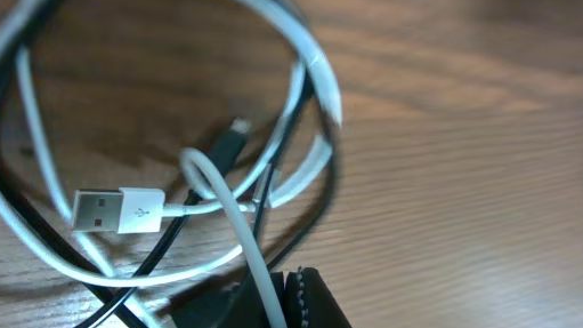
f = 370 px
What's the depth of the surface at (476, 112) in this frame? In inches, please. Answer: 8.3in
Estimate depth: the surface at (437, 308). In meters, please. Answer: 0.210m
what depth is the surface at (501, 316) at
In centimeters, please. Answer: 23.4cm
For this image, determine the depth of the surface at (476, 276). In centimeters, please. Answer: 22.2cm
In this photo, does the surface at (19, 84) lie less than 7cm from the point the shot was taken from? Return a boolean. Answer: false
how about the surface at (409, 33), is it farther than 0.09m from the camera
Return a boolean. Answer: true
